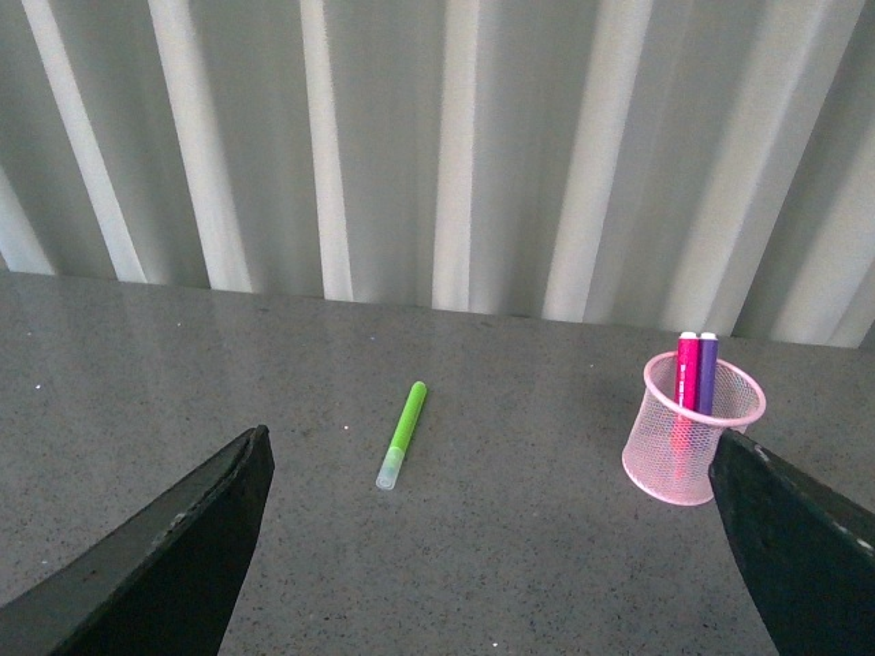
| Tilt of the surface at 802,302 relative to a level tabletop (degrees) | 87 |
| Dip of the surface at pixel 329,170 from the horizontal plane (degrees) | 84 |
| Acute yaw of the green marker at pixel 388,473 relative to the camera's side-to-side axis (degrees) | 78 |
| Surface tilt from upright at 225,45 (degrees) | 2 |
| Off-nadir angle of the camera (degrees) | 59 |
